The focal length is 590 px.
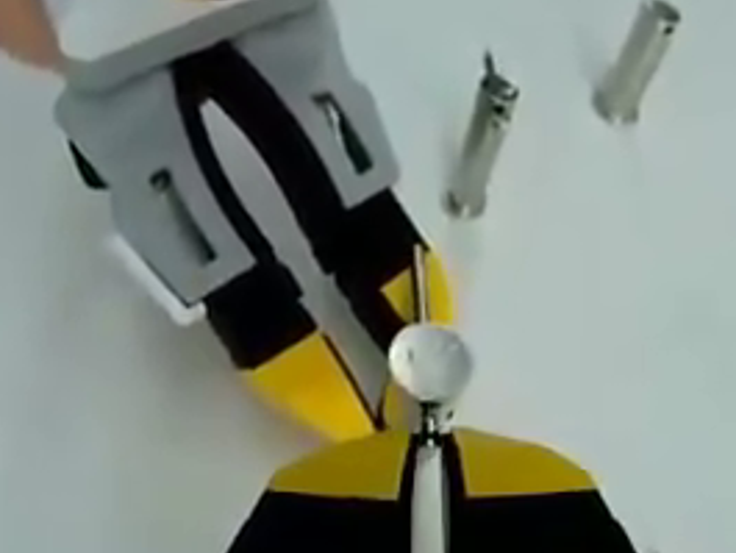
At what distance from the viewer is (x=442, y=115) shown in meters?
0.26

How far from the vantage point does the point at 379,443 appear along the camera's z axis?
0.367ft

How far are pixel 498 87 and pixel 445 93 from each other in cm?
9.2

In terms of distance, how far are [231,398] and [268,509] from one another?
0.10 m

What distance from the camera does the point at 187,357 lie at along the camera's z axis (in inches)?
7.57

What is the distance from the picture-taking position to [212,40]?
14.0 cm

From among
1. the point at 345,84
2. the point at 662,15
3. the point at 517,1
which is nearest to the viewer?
the point at 345,84

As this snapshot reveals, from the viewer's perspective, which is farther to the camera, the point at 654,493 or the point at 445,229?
the point at 445,229

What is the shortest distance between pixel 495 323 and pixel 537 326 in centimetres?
1.6

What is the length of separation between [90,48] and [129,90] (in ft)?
0.08

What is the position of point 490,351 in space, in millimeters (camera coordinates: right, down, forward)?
(42, 27, 202)

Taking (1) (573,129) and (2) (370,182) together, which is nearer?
(2) (370,182)

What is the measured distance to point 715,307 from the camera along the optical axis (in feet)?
0.71

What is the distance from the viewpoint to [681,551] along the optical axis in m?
0.17

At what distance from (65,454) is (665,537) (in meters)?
0.20

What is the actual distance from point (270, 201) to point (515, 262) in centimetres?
9.8

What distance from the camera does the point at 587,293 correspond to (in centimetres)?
21.6

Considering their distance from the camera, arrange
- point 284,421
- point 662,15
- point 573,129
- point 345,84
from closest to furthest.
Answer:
point 345,84
point 284,421
point 662,15
point 573,129

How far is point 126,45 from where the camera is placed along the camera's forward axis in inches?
4.55

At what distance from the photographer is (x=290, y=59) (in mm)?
154

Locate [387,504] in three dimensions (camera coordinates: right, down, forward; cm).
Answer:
(0.3, 3.6, 8.8)

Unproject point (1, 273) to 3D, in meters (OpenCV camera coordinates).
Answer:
(-0.143, 0.005, 0.199)

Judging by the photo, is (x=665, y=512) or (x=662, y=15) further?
(x=662, y=15)
